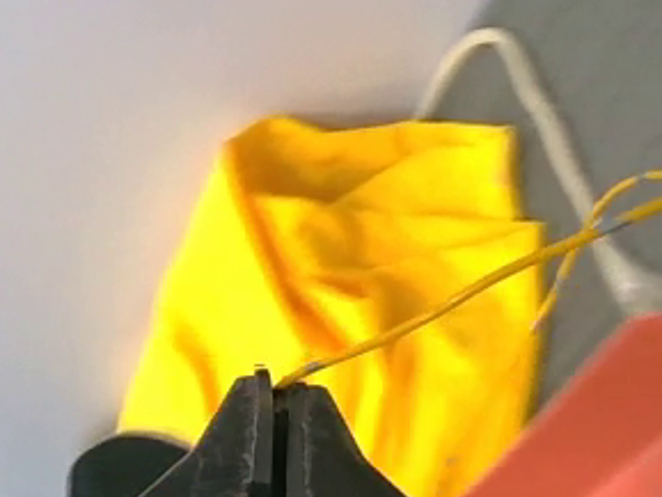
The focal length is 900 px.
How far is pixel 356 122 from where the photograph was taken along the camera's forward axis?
404mm

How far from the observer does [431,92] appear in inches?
15.70

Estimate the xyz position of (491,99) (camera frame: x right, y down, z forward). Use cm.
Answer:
(6.4, -6.0, 36.8)

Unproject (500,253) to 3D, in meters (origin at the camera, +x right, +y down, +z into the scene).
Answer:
(0.064, 0.002, 0.341)

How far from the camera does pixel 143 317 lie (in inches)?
17.97

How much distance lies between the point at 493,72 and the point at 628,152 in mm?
83

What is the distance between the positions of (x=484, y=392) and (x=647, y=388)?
0.303 feet

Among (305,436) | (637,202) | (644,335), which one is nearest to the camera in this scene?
(305,436)

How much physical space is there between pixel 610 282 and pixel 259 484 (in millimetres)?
233

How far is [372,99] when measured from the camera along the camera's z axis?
0.398 meters

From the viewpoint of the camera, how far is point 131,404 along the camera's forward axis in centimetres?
47.5

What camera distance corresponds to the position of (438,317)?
340mm

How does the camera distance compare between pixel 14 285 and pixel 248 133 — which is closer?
pixel 248 133

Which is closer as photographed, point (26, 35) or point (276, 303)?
point (26, 35)

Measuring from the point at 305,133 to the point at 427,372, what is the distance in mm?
116

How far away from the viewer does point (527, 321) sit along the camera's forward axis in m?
0.329

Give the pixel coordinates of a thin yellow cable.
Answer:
(482, 285)

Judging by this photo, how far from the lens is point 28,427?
1.629 ft
